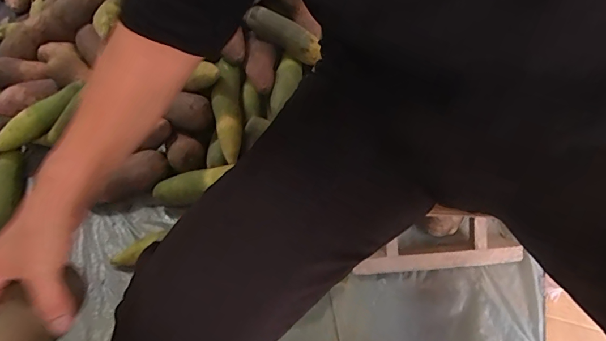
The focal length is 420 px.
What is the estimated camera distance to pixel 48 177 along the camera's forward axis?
367 mm

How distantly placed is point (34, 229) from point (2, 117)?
0.623 meters

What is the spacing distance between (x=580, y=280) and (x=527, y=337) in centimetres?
26.4

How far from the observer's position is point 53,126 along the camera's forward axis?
81.3 cm

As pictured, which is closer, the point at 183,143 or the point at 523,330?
the point at 523,330

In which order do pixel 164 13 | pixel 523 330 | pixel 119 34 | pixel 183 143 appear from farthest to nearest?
pixel 183 143
pixel 523 330
pixel 119 34
pixel 164 13

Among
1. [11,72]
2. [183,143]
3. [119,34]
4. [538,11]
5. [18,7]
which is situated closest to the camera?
[538,11]

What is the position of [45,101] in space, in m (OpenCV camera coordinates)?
(-0.505, -0.137, 0.836)

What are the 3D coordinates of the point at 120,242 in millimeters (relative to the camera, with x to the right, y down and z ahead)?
(-324, 126, 766)

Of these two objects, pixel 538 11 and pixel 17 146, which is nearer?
pixel 538 11

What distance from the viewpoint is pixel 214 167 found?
2.478 feet

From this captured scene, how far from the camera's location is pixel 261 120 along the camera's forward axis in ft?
2.519

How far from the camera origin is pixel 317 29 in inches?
33.76

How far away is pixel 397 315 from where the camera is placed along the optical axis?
64.9 cm

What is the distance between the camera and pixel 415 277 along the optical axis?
676 millimetres

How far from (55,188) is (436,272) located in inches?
21.45

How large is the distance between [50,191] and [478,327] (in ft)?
1.888

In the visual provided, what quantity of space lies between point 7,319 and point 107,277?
0.384 meters

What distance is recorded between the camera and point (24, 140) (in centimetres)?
83.6

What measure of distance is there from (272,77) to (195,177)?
23.6 centimetres

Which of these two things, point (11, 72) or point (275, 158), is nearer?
point (275, 158)

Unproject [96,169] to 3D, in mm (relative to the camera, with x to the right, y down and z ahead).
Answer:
(-184, -2, 382)

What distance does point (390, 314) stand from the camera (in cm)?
65.2
